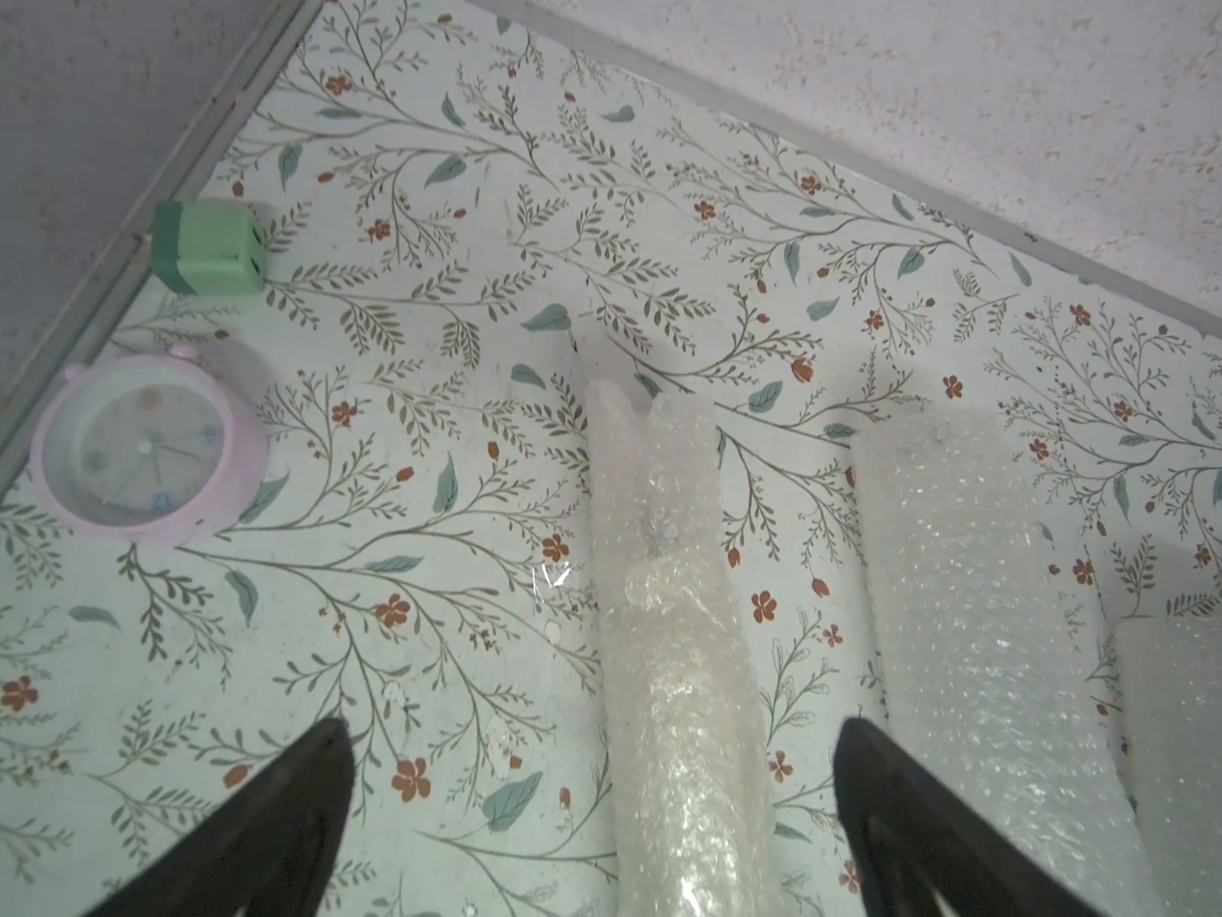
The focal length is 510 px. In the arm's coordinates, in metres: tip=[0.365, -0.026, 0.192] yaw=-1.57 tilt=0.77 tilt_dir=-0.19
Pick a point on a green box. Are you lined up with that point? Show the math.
Green box: at (205, 234)
Spot straight below the gripper: (539, 659)
Gap right in the image ≈ -0.186 m
Gap up in the image ≈ 0.206 m
Image right, in the arm's axes = (cos(yaw), sin(yaw)) = (cos(-1.57), sin(-1.57)) = (0.001, -1.000)
Image up, in the arm's axes = (-sin(yaw), cos(yaw)) = (1.000, 0.001)
Move = gap right × image right + gap up × image up = -0.186 × (0.001, -1.000) + 0.206 × (1.000, 0.001) = (0.206, 0.186) m
Goal = tip + move = (0.365, -0.026) + (0.206, 0.186) = (0.571, 0.160) m
Distance to move = √(0.206² + 0.186²) = 0.278 m
Lined up (within 0.02 m)? 0.278 ≥ 0.02, so no
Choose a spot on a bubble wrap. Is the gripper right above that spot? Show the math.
Bubble wrap: at (984, 679)
Spot straight below the gripper: (539, 659)
Gap right in the image ≈ 0.205 m
Gap up in the image ≈ -0.008 m
Image right, in the arm's axes = (cos(yaw), sin(yaw)) = (cos(-1.57), sin(-1.57)) = (0.001, -1.000)
Image up, in the arm's axes = (-sin(yaw), cos(yaw)) = (1.000, 0.001)
Move = gap right × image right + gap up × image up = 0.205 × (0.001, -1.000) + (-0.008) × (1.000, 0.001) = (-0.008, -0.205) m
Goal = tip + move = (0.365, -0.026) + (-0.008, -0.205) = (0.357, -0.231) m
Distance to move = √((-0.008)² + (-0.205)²) = 0.205 m
Lined up (within 0.02 m)? 0.205 ≥ 0.02, so no
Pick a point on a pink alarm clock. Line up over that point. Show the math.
Pink alarm clock: at (149, 450)
Spot straight below the gripper: (539, 659)
Gap right in the image ≈ -0.188 m
Gap up in the image ≈ 0.092 m
Image right, in the arm's axes = (cos(yaw), sin(yaw)) = (cos(-1.57), sin(-1.57)) = (0.001, -1.000)
Image up, in the arm's axes = (-sin(yaw), cos(yaw)) = (1.000, 0.001)
Move = gap right × image right + gap up × image up = -0.188 × (0.001, -1.000) + 0.092 × (1.000, 0.001) = (0.092, 0.188) m
Goal = tip + move = (0.365, -0.026) + (0.092, 0.188) = (0.457, 0.162) m
Distance to move = √(0.092² + 0.188²) = 0.209 m
Lined up before the move (within 0.02 m)? 0.209 ≥ 0.02, so no
